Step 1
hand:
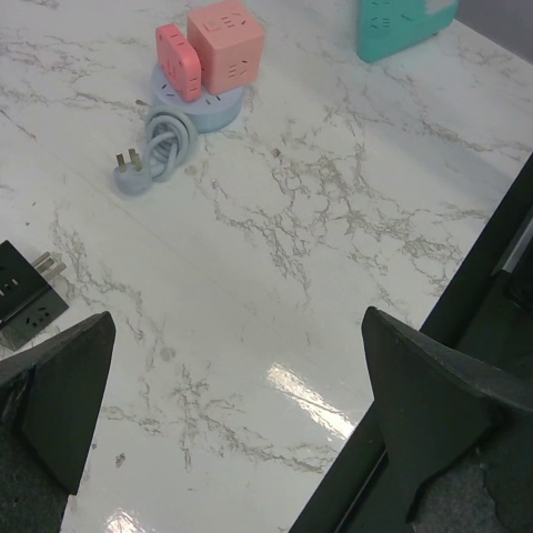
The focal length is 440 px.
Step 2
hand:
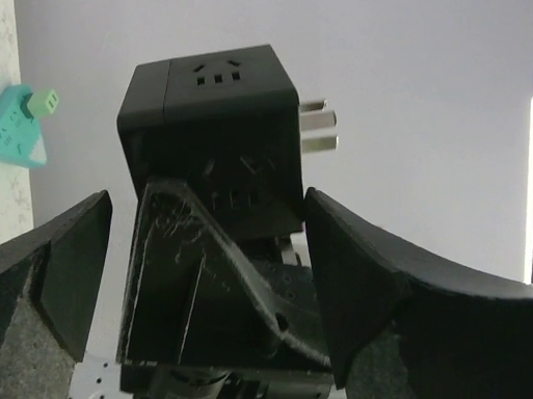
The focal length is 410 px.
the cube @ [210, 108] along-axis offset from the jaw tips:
11 mm
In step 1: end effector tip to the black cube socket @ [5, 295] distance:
260 mm
